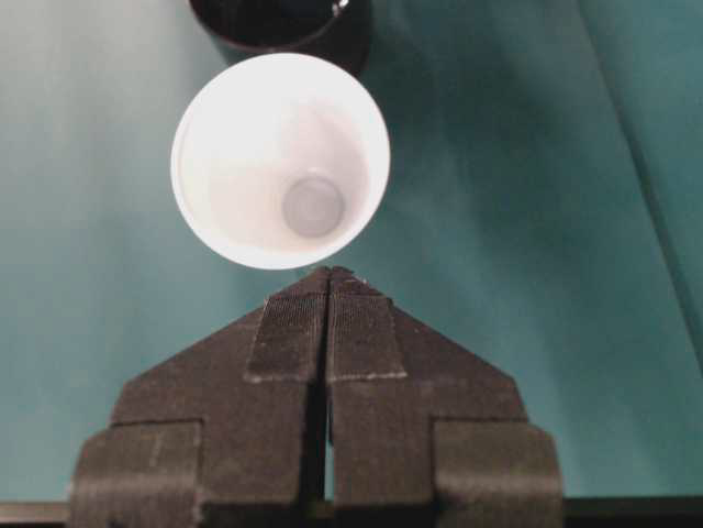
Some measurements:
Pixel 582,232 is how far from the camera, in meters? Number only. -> 0.312
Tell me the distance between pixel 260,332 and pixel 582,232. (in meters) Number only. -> 0.235
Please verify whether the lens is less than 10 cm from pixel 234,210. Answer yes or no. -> No
